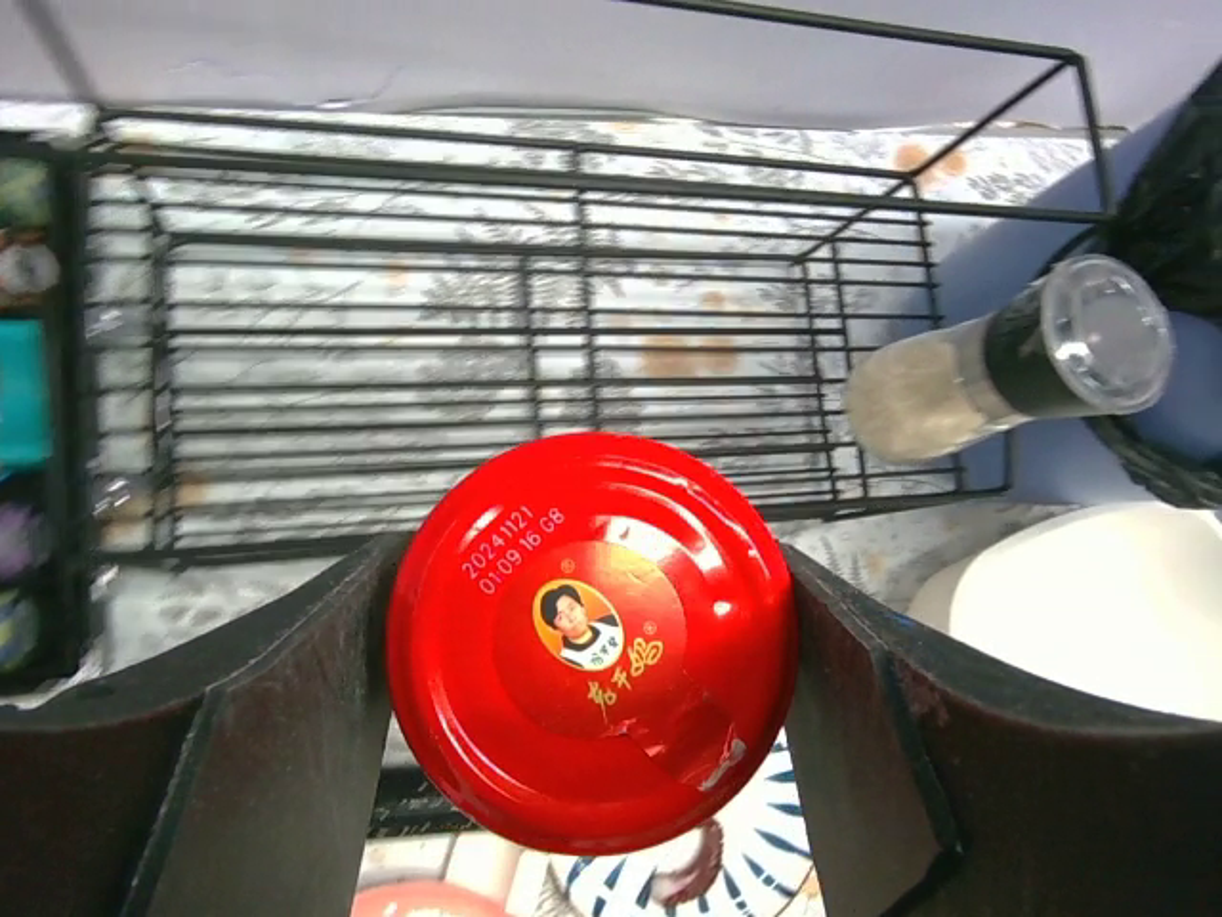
the red-lidded jar width estimate:
0.064 m
the red-lidded jar z-depth:
0.114 m
